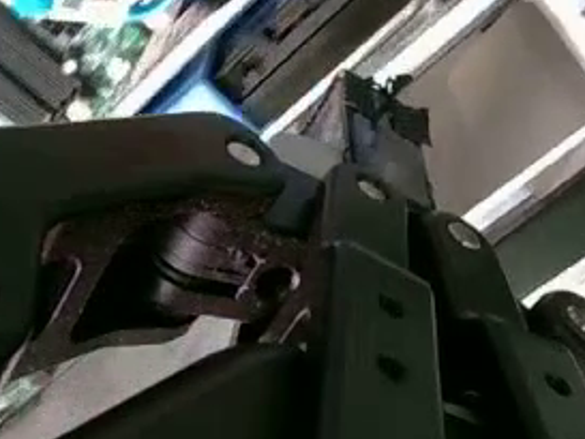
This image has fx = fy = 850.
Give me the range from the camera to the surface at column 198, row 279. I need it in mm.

112 mm.

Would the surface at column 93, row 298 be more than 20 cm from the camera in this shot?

No.

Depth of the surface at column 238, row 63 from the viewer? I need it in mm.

210 mm.

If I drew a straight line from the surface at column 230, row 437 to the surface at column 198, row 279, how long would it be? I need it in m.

0.038 m.

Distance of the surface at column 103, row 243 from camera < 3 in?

No.

